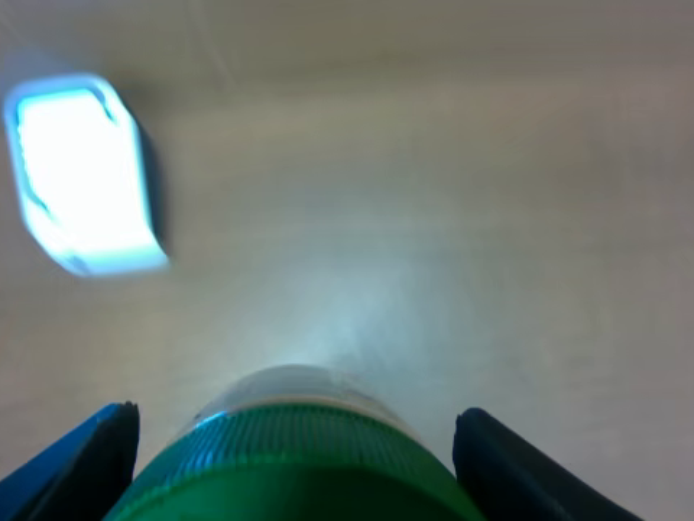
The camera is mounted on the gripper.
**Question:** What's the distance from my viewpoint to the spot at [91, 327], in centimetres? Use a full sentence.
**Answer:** From the lens, the spot at [91, 327] is about 36.7 centimetres away.

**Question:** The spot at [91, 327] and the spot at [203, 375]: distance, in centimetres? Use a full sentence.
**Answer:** Going straight from the spot at [91, 327] to the spot at [203, 375] covers 10.3 centimetres.

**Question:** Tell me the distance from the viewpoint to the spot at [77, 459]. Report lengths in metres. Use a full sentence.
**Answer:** The spot at [77, 459] lies at roughly 0.066 metres from the camera.

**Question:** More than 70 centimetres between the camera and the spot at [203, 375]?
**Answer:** no

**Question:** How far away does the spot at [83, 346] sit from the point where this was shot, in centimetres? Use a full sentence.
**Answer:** In camera coordinates, the spot at [83, 346] has a depth of 36.3 centimetres.

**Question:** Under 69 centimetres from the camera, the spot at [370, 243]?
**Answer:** yes

